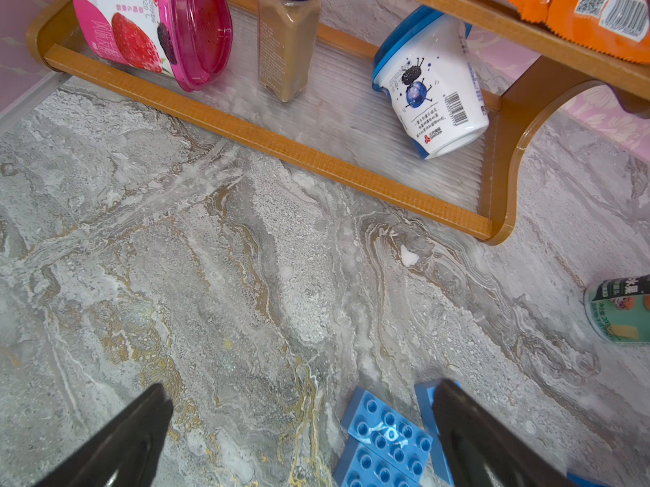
The blue brick seen at 371,421 lies ahead of the gripper tips, along the gripper axis, by 0.065 m.
The end effector points straight at the blue brick seen at 371,421 after shifting 0.053 m to the right and 0.122 m down.
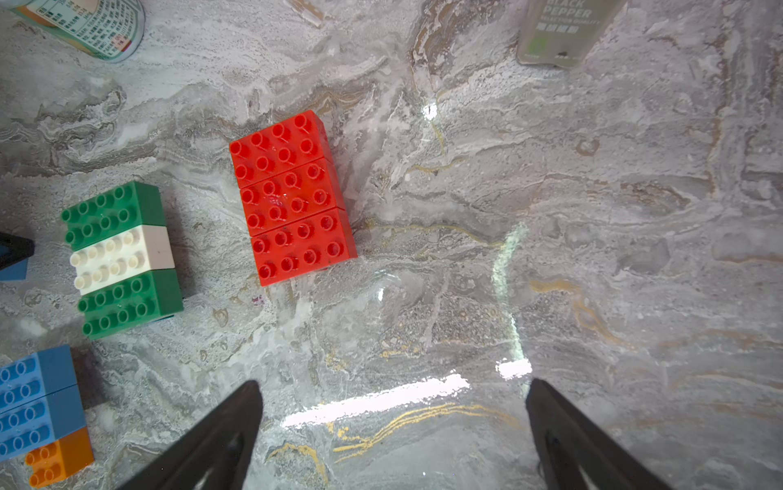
The bottle seen at 102,26 lies ahead of the gripper tips, along the gripper axis, by 0.211 m.
The end effector points straight at the bottle seen at 102,26 after shifting 0.242 m to the left and 0.133 m up.
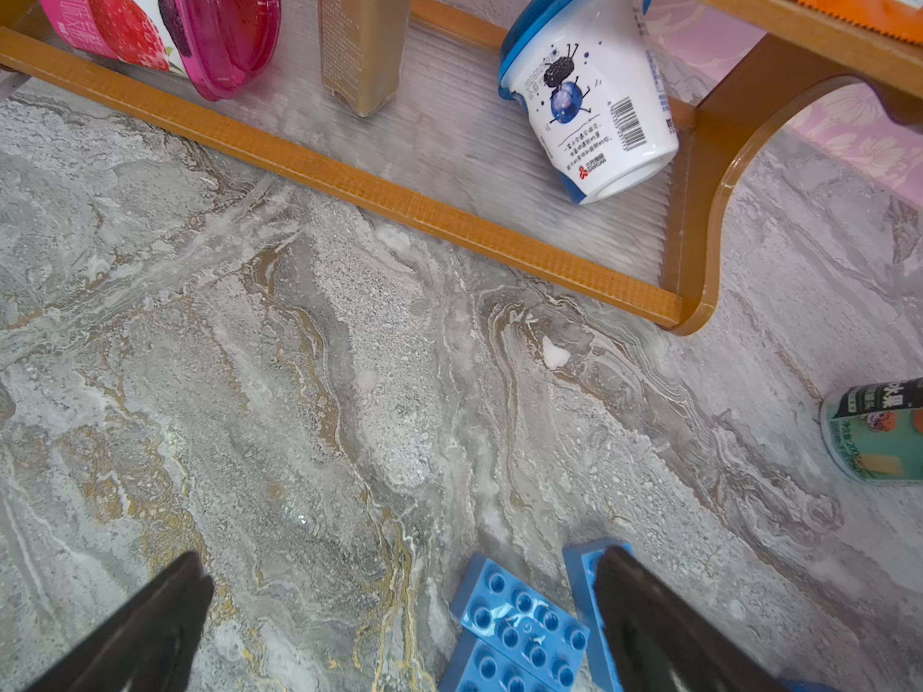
The blue brick seen at 501,610 lies ahead of the gripper tips, along the gripper axis, by 0.059 m.
The end effector points straight at the blue brick seen at 501,610 after shifting 0.049 m to the right and 0.115 m down.
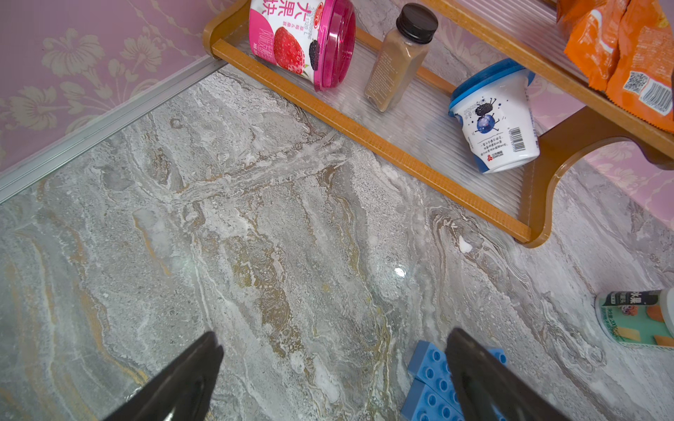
The blue brick seen at 424,407 lies ahead of the gripper tips, along the gripper axis, by 0.050 m.
The end effector points straight at the blue brick seen at 424,407 after shifting 0.081 m to the right and 0.156 m down.
